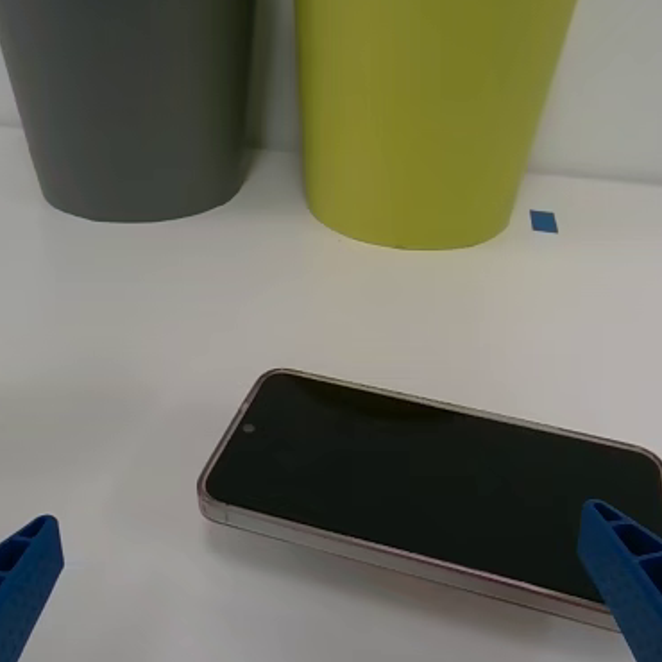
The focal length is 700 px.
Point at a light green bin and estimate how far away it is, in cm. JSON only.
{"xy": [433, 58], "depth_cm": 40.6}
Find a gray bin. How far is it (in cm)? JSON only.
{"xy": [117, 40], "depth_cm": 42.6}
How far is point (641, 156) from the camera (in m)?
0.60
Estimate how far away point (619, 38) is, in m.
0.55
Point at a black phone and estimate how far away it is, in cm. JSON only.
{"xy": [433, 476], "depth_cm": 25.3}
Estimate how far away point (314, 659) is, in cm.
23.3
